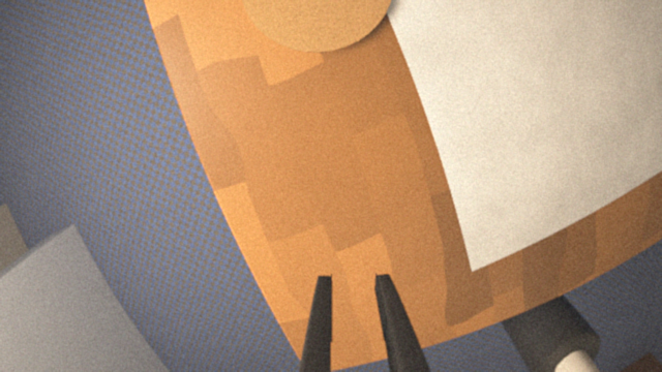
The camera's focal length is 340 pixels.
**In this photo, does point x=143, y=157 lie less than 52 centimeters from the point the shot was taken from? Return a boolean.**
false

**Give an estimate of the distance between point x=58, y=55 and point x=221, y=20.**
103.9 centimeters

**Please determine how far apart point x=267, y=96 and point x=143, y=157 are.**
85.1 centimeters

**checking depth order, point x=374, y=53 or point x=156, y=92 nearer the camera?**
point x=374, y=53

